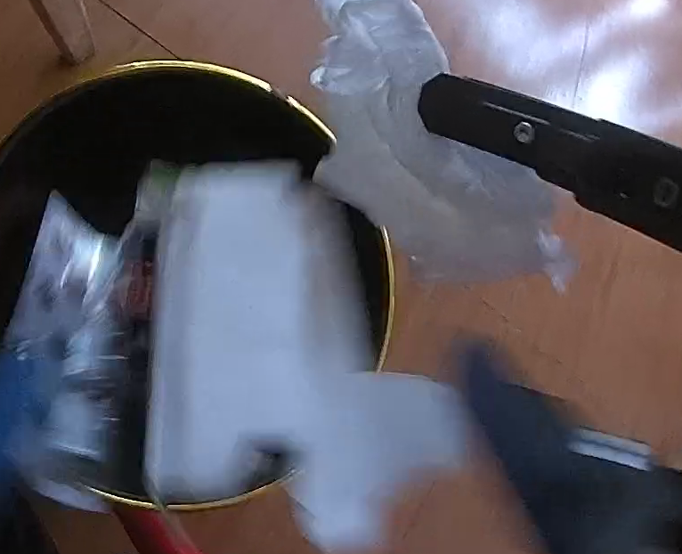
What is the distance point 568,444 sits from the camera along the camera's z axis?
0.09 meters

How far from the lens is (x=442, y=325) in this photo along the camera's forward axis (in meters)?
0.70

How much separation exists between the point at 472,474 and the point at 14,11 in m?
0.82

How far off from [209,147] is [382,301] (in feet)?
0.54

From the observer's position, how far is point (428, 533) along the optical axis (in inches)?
26.62

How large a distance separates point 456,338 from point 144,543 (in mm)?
474

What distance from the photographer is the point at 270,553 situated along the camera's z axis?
1.880 ft

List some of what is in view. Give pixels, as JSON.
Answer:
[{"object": "white carton", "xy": [247, 317]}]

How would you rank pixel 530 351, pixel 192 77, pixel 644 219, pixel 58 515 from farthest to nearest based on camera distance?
pixel 530 351
pixel 58 515
pixel 192 77
pixel 644 219

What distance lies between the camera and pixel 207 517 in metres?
0.55

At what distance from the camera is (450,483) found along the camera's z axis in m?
0.70

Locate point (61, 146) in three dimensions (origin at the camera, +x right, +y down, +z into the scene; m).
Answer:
(-0.169, -0.077, 0.295)

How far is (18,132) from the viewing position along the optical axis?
0.24 meters

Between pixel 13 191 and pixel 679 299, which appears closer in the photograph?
pixel 13 191

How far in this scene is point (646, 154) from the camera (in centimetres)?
9.6

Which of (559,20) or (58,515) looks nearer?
(58,515)

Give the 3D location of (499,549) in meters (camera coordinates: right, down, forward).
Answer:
(0.254, 0.417, 0.737)

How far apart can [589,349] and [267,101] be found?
2.463 feet
